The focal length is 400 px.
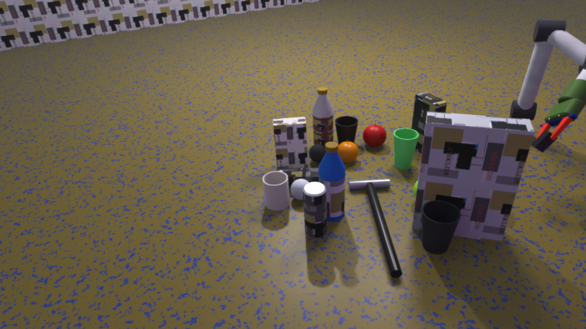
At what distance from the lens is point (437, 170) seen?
86.5cm

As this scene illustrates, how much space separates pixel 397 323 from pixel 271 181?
1.592 ft

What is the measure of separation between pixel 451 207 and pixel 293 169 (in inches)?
17.46

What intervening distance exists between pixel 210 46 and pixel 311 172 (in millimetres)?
1581

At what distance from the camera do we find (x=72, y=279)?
89.2 cm

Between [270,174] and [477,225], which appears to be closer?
[477,225]

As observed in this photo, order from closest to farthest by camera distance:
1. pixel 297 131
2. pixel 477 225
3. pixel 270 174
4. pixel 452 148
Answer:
pixel 452 148 < pixel 477 225 < pixel 270 174 < pixel 297 131

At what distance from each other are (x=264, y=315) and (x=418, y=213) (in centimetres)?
42.4

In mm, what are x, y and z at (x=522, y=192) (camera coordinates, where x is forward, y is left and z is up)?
(1061, -609, -75)

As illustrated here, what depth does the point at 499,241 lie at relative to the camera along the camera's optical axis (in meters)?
0.909

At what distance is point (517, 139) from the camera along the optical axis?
2.543 ft

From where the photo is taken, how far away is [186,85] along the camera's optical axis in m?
1.879

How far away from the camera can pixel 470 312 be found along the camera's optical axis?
30.07 inches

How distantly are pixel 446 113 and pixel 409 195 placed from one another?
0.996ft

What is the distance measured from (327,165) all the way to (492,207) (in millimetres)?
371

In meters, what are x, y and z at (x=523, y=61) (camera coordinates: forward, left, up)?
(1.902, -1.095, 0.492)

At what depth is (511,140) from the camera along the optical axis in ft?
2.560

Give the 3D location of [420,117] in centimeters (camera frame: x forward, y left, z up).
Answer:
(121.0, -38.6, 14.1)

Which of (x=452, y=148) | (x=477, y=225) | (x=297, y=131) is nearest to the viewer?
(x=452, y=148)

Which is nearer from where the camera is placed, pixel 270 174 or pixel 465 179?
pixel 465 179

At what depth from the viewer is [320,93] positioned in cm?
121.0

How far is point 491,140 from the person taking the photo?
0.792 metres
